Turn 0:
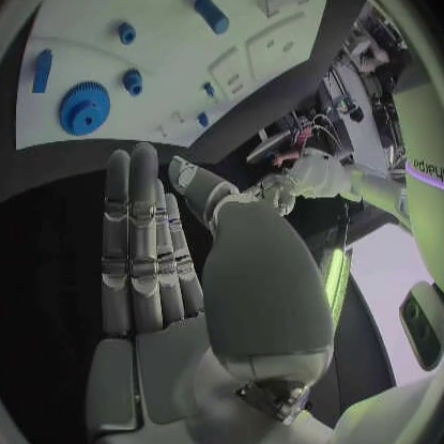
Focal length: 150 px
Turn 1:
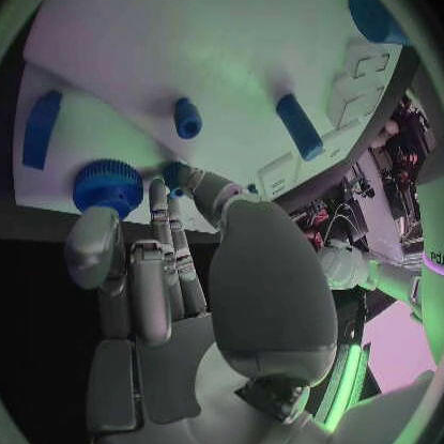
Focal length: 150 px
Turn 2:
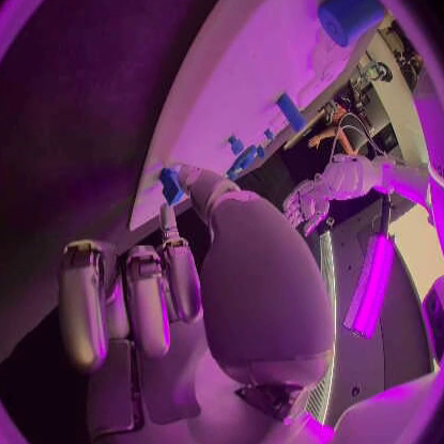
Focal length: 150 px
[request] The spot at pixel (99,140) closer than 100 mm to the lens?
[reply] yes
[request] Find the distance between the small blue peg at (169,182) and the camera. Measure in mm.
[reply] ~116 mm
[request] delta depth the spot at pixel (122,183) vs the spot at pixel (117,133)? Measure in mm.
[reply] ~37 mm
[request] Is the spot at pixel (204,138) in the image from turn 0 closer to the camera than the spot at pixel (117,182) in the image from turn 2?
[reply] no
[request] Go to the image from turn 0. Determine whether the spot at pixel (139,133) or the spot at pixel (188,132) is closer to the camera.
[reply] the spot at pixel (139,133)
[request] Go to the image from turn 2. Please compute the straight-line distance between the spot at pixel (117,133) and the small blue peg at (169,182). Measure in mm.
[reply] ~57 mm
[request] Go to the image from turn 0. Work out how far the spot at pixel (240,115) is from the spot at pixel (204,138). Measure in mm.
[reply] ~123 mm
